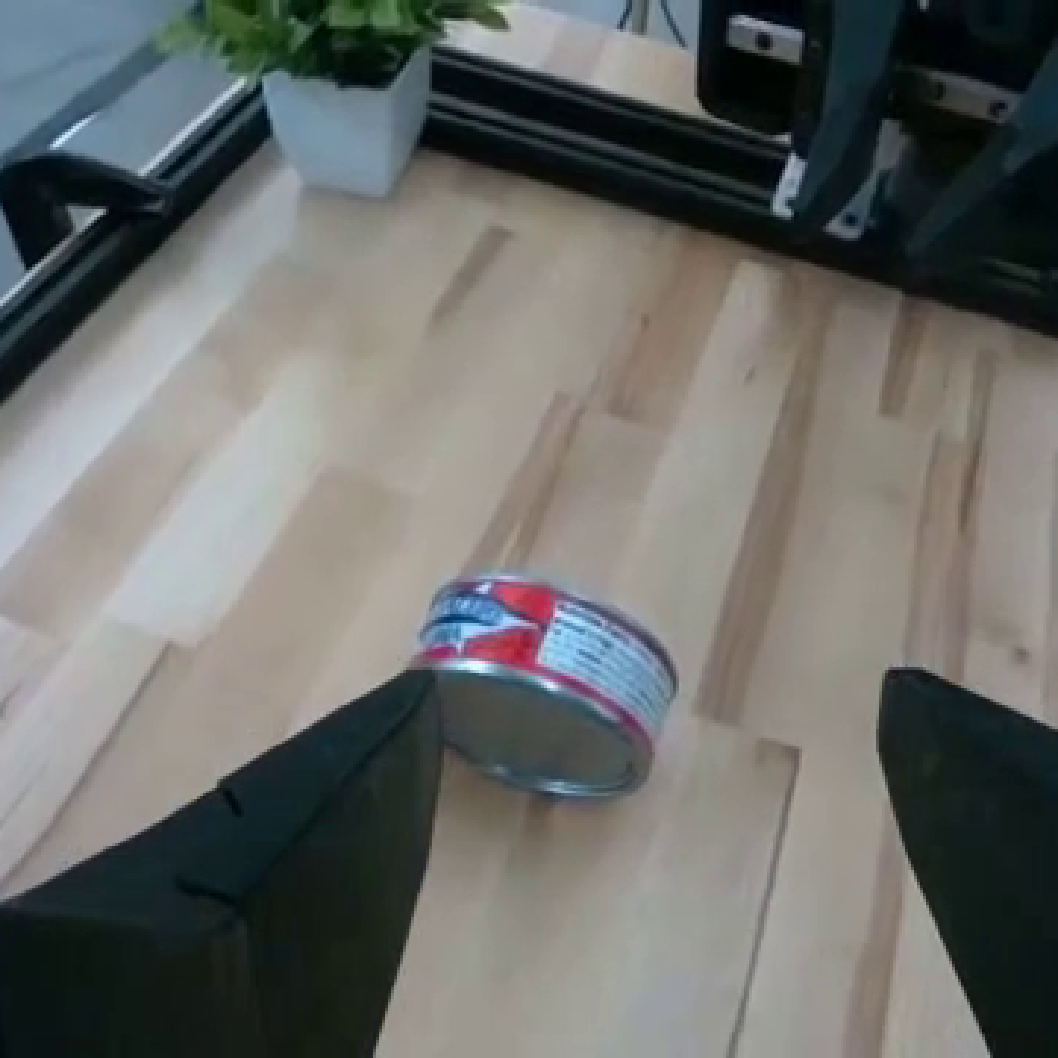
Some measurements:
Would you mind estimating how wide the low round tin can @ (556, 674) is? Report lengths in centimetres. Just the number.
7.5
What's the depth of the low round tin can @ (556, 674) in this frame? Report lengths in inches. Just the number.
10.6
